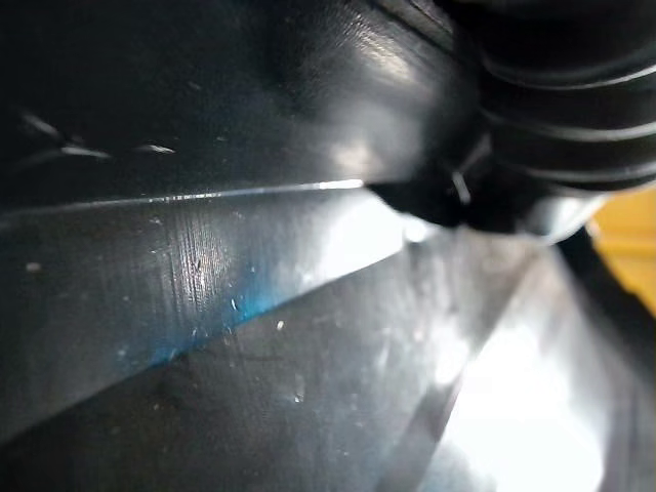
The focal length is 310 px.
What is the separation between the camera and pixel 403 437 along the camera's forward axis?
9.4 centimetres

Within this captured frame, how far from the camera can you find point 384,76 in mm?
65

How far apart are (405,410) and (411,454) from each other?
0.012m

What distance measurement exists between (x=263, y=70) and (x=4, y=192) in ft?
0.153

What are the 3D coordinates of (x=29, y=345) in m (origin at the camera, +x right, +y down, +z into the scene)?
(-0.051, 0.015, 0.051)

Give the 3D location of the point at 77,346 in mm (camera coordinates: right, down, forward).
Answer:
(-46, 16, 55)

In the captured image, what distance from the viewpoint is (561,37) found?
0.055m

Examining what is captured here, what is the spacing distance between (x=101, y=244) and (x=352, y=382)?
7.1 centimetres

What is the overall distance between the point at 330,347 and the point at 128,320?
0.051 m

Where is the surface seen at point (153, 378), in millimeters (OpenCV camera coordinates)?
(-36, 24, 60)

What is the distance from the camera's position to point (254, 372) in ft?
0.240

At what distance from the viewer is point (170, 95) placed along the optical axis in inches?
1.87

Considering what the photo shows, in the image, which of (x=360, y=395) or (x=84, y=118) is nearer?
(x=84, y=118)

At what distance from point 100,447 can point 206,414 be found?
0.018 meters

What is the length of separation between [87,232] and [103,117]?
0.023 meters

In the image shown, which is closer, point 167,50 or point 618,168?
point 167,50

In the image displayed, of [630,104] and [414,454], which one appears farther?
[414,454]

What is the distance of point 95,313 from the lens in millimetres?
57

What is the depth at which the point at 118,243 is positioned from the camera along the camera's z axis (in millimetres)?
61

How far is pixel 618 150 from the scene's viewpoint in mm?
71

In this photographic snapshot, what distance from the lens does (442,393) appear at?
0.360 ft
